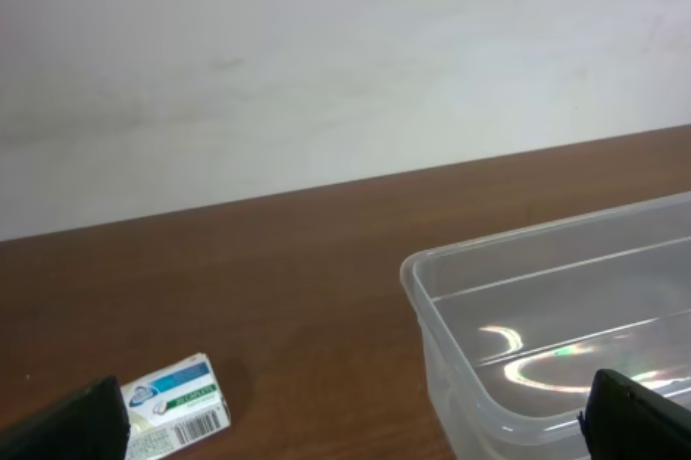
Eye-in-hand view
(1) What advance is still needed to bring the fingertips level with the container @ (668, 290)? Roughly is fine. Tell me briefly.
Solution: Estimated 0.21 m.
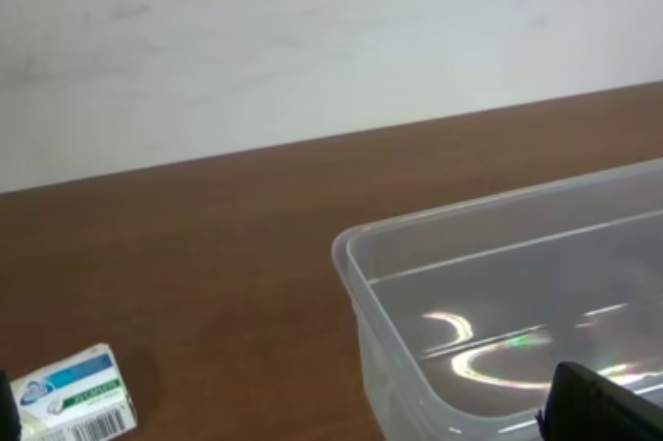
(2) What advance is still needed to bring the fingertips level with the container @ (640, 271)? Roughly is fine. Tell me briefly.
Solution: Estimated 0.21 m.
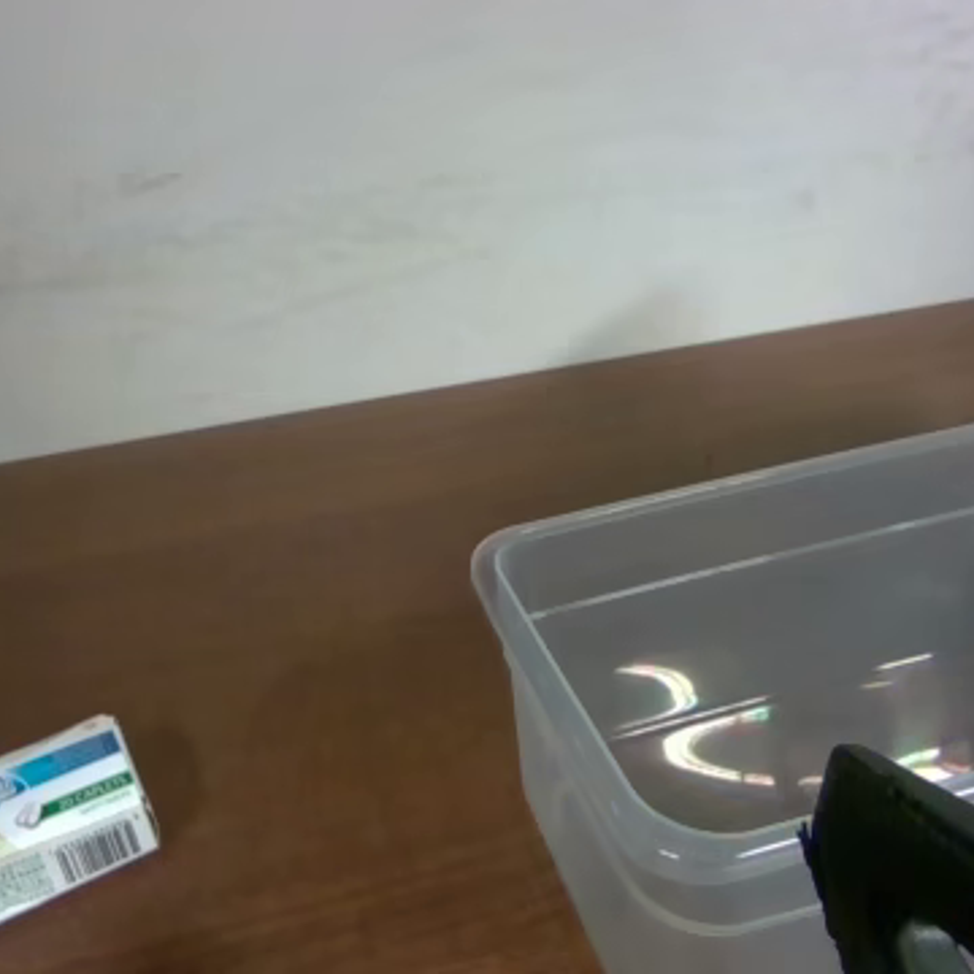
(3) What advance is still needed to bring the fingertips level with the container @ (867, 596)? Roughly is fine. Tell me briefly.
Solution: Estimated 0.20 m.
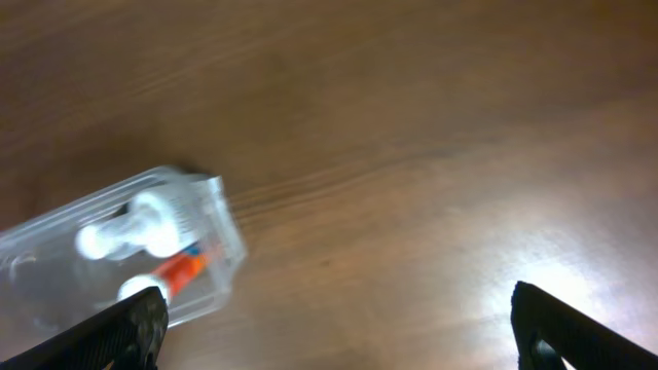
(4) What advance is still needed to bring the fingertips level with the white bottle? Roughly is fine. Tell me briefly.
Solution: Estimated 0.16 m.
